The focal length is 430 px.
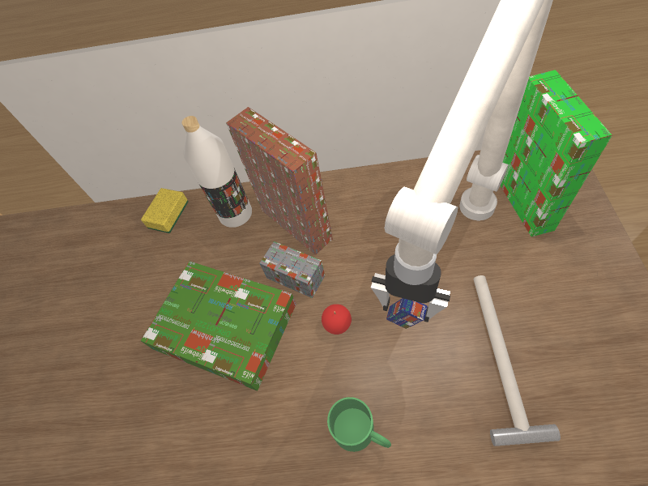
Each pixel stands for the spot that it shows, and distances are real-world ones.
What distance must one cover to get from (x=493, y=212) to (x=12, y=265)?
121.1 cm

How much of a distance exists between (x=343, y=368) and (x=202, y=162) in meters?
0.511

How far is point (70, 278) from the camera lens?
106.6 cm

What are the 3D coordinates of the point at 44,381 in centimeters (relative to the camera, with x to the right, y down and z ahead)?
(-60.2, 30.0, 93.0)

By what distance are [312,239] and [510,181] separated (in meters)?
0.480

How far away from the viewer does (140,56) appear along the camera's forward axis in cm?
120.4

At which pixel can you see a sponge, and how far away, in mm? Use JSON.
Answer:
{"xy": [164, 211], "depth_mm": 1091}

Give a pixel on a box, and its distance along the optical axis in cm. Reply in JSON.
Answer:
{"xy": [407, 313], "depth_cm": 70.4}

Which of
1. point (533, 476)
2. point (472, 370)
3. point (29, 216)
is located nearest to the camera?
point (533, 476)

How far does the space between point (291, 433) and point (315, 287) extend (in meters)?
0.298

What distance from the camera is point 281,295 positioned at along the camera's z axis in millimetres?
908

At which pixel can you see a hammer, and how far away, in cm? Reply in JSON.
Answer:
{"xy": [509, 382], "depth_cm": 79.3}

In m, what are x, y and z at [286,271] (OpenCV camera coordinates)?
(-0.080, 0.061, 0.918)

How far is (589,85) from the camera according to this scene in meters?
2.137

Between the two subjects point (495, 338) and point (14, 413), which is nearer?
point (495, 338)

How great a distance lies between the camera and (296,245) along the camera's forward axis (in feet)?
3.400

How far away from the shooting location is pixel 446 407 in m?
0.807

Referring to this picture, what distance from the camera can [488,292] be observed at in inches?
35.12

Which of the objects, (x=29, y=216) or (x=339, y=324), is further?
(x=29, y=216)

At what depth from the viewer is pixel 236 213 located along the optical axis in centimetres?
104.8
